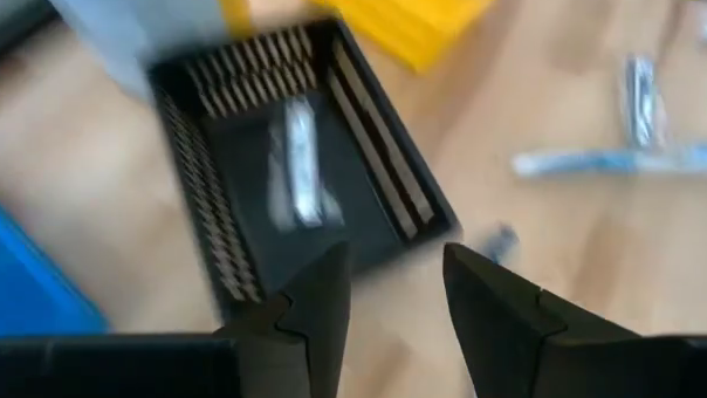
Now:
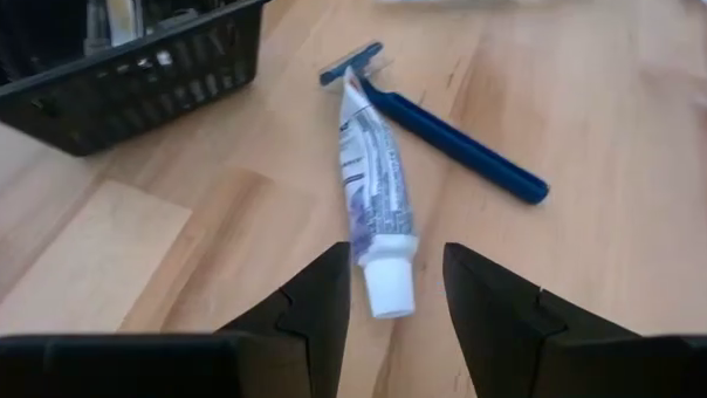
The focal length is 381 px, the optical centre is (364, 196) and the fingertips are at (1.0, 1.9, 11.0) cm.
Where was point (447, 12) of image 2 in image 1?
[575, 185]
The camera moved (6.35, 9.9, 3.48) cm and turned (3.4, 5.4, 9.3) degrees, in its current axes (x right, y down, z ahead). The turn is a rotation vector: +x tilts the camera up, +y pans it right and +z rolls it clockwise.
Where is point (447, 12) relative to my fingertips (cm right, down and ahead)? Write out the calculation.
In image 1: (575, 185)
Lens distortion: small
Without the rotation = (575, 185) rotated by (-3.4, -5.4, -9.3) degrees = (527, 178)
Shift in y = 178 − 12 = 166 px
Pixels from centre = 178 − 196 = -18 px
Depth = (focal length × move down − pixels from centre × move ahead) ÷ shift = (381 × 9.9 − (-18) × 3.48) ÷ 166 = (3771.9 − (-62.64)) ÷ 166 = 3834.54 ÷ 166 = 23.1 cm
Right of the camera ≈ 5.1 cm
Down from the camera ≈ -11.3 cm
From the fingertips = (right, down, depth) − fingertips = (5.1, -11.3, 23.1) − (1.0, 1.9, 11.0) = (4.1, -13.2, 12.1) cm
Is that point where the fingertips would close? no
